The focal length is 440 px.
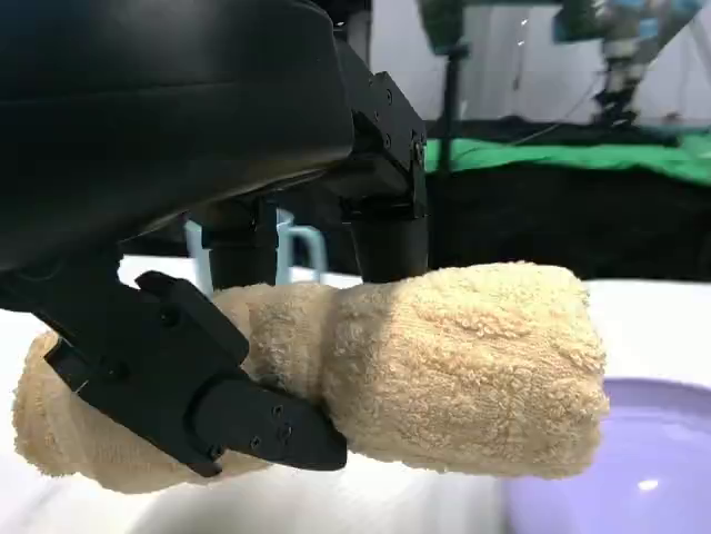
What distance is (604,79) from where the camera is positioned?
1.051 m

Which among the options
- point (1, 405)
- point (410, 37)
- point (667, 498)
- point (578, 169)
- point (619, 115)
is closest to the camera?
point (667, 498)

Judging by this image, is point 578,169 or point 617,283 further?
point 578,169

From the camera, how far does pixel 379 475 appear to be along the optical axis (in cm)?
23.4

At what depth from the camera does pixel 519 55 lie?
50.86 inches

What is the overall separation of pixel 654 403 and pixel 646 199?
1.793ft

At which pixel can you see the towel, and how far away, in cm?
[444,384], 10.8 cm

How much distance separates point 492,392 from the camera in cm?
10.7

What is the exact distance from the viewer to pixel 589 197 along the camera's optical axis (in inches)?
28.01

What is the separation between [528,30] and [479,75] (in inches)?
6.99

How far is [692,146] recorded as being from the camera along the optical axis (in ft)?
3.042

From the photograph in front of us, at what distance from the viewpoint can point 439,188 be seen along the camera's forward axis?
0.761 m

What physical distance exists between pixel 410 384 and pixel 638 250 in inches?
29.73

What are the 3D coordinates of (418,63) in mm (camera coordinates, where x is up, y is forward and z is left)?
(652, 1382, -180)

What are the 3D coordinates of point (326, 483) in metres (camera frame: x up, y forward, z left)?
(-0.113, 0.229, 0.019)

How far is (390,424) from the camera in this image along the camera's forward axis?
10.9cm

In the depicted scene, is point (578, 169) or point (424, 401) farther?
point (578, 169)

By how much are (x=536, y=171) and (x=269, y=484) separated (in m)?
0.656
